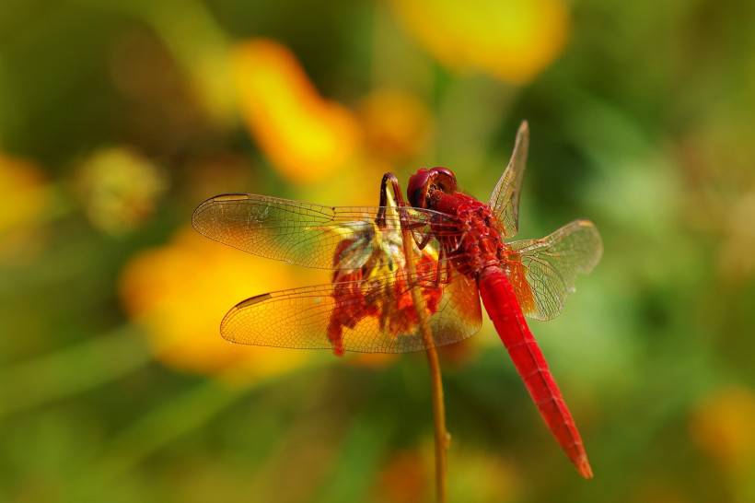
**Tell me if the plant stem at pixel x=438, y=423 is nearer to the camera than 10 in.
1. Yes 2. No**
1

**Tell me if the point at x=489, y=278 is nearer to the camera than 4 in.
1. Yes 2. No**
2

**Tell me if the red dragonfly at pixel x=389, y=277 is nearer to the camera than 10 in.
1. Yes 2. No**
1

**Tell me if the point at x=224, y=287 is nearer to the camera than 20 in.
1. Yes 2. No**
1

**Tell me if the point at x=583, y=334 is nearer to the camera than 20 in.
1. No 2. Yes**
2

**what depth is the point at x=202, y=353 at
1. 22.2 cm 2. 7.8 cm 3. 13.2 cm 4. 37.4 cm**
1

